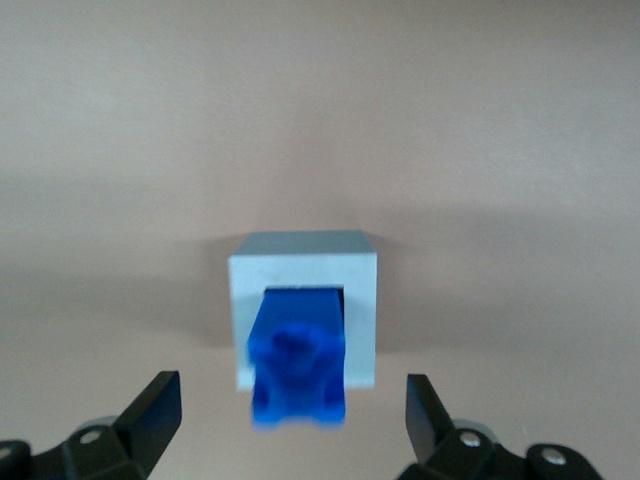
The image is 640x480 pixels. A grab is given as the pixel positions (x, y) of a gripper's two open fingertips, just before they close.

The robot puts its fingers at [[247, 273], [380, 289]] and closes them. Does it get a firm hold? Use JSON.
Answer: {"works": false, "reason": "slips"}

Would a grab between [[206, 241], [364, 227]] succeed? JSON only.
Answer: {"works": false, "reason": "misses"}

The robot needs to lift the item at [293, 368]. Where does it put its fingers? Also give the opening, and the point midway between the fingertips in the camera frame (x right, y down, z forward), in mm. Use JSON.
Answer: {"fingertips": [[218, 371], [380, 361]], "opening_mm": 87, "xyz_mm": [-13, 68, 207]}

